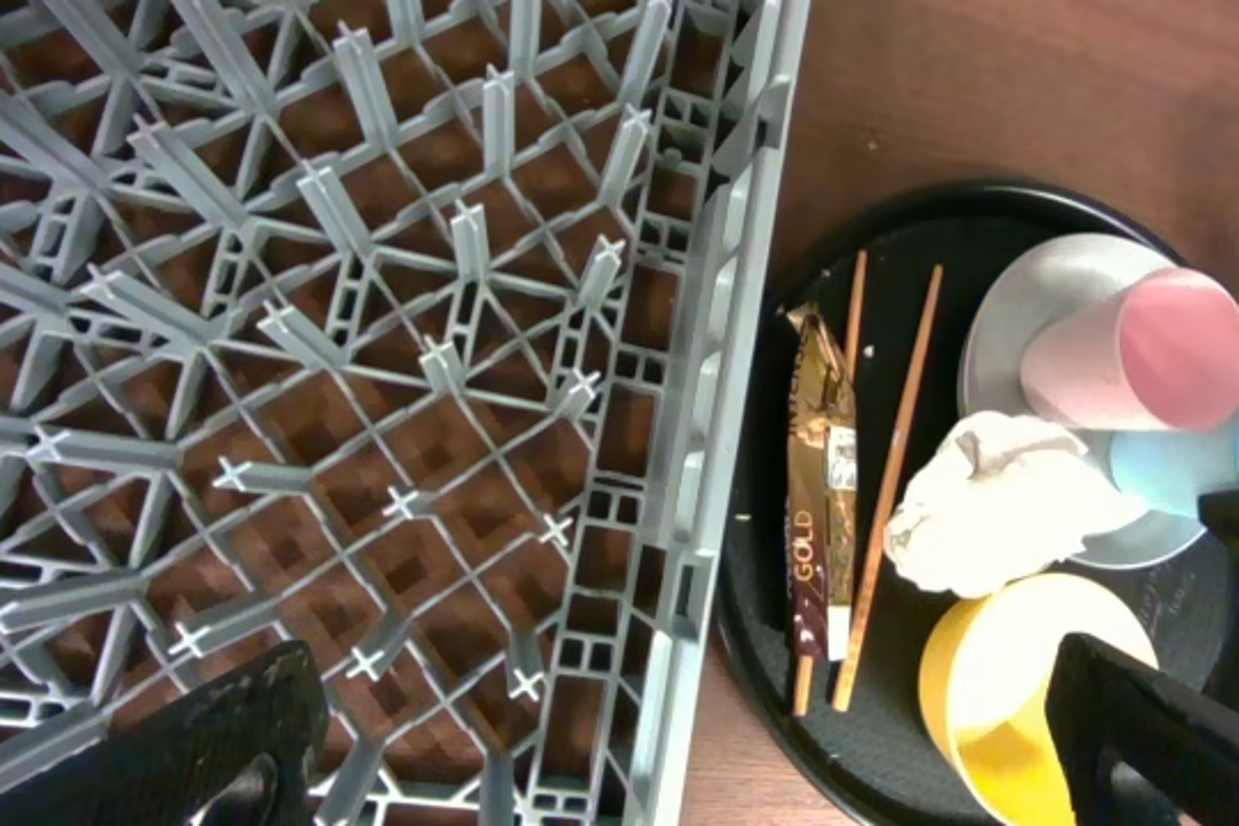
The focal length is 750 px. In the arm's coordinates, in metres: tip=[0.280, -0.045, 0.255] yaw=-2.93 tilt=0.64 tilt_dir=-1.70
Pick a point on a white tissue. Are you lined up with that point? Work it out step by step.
White tissue: pixel (1003, 505)
Spot straight below the gripper: (556, 563)
Error right in the image ≈ 0.205 m
Error up in the image ≈ 0.027 m
Image right, in the arm's axes = (cos(yaw), sin(yaw)) = (cos(-2.93), sin(-2.93)) = (-0.978, -0.210)
Image up, in the arm's axes = (-sin(yaw), cos(yaw)) = (0.210, -0.978)
Move = error right × image right + error up × image up = 0.205 × (-0.978, -0.210) + 0.027 × (0.210, -0.978) = (-0.195, -0.069) m
New position = tip + move = (0.280, -0.045) + (-0.195, -0.069) = (0.085, -0.114) m
Length of the move = √((-0.195)² + (-0.069)²) = 0.207 m
Lined up (within 0.02 m)? 0.207 ≥ 0.02, so no
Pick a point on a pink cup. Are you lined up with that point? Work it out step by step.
Pink cup: pixel (1136, 365)
Spot straight below the gripper: (556, 563)
Error right in the image ≈ 0.250 m
Error up in the image ≈ 0.089 m
Image right, in the arm's axes = (cos(yaw), sin(yaw)) = (cos(-2.93), sin(-2.93)) = (-0.978, -0.210)
Image up, in the arm's axes = (-sin(yaw), cos(yaw)) = (0.210, -0.978)
Move = error right × image right + error up × image up = 0.250 × (-0.978, -0.210) + 0.089 × (0.210, -0.978) = (-0.226, -0.140) m
New position = tip + move = (0.280, -0.045) + (-0.226, -0.140) = (0.054, -0.185) m
Length of the move = √((-0.226)² + (-0.140)²) = 0.266 m
Lined up (within 0.02 m)? 0.266 ≥ 0.02, so no
